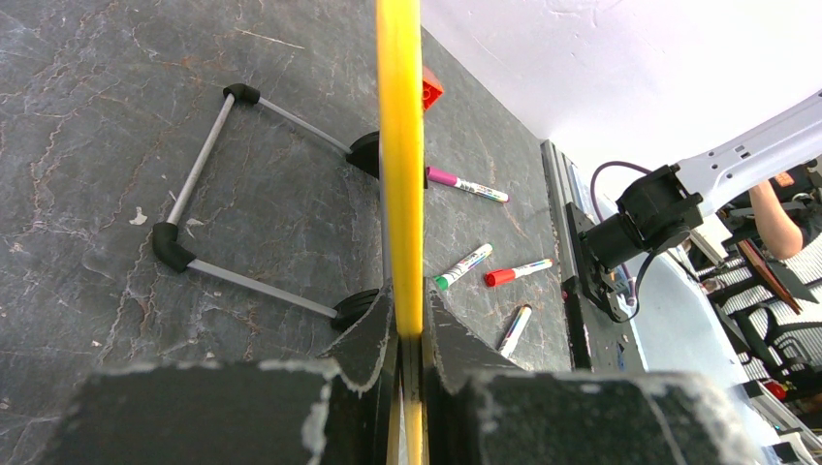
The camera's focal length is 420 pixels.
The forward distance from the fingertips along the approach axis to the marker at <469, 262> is 13.3 cm.
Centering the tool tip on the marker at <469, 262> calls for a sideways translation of 4.8 cm right.
